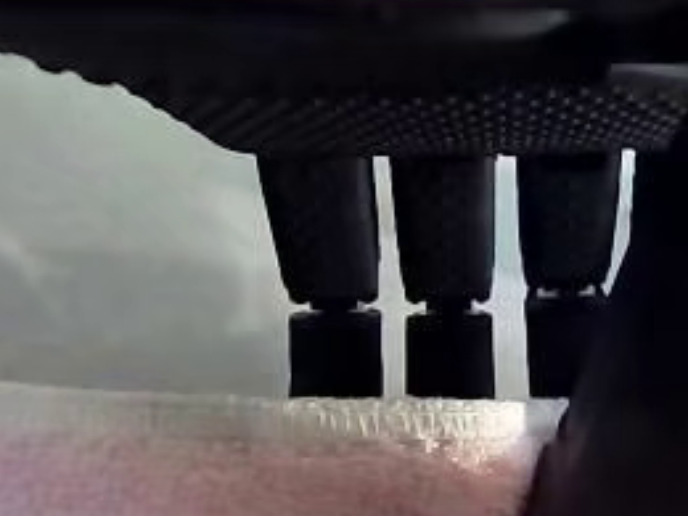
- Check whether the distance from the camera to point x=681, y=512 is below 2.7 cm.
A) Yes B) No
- B
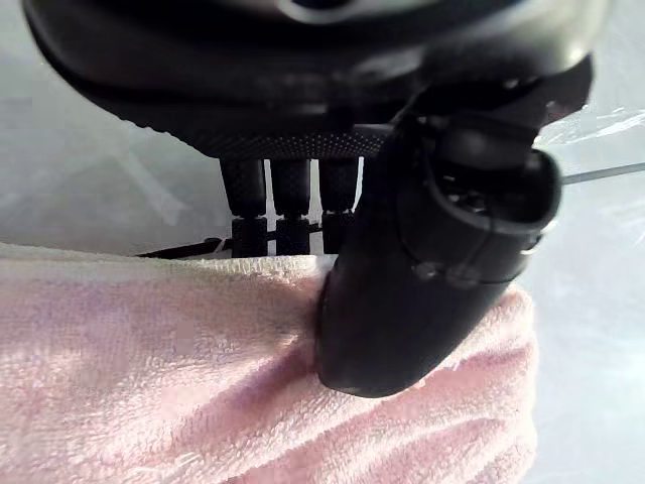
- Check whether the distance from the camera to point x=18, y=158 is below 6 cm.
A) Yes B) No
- B
